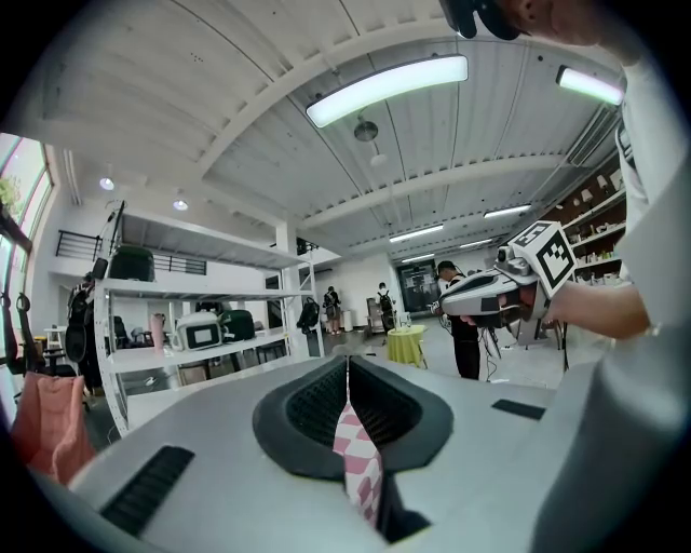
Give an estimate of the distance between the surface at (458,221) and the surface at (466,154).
2.26 m

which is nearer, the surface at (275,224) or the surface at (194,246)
Should be the surface at (194,246).

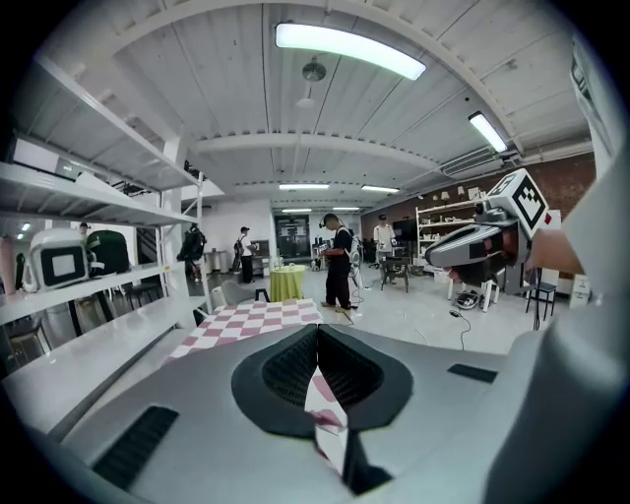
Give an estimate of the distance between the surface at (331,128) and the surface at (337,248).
1.92 m

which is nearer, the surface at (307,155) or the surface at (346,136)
Should be the surface at (346,136).

